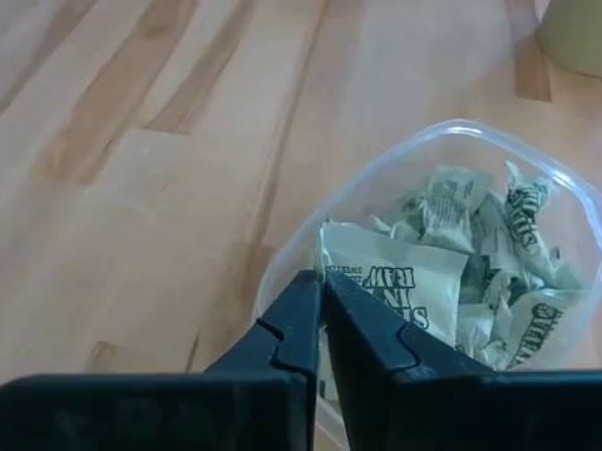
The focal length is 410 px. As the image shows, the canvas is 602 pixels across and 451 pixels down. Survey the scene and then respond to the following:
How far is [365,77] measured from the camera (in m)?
0.279

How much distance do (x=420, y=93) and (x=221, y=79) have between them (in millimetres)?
134

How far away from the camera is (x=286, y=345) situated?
0.218 ft

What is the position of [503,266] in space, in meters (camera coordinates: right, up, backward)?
(0.074, -0.015, -0.152)

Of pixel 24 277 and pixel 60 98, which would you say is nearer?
pixel 24 277

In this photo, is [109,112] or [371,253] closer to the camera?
[371,253]

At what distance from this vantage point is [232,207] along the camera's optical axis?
0.726 feet

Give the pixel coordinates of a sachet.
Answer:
[386,291]

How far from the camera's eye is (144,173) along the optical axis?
0.765 ft

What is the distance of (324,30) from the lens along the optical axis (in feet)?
1.014

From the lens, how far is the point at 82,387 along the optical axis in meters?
0.034

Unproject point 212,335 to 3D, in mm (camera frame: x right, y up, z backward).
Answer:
(-40, -49, -184)

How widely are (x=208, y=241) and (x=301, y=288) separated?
0.127m

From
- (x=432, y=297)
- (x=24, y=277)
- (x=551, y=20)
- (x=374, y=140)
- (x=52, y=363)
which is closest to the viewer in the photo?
(x=432, y=297)

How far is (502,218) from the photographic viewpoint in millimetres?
167

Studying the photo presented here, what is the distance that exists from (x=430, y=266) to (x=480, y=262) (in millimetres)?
20

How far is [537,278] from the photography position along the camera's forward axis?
0.485 feet

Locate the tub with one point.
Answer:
(591, 271)

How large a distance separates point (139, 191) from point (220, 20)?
0.552 ft
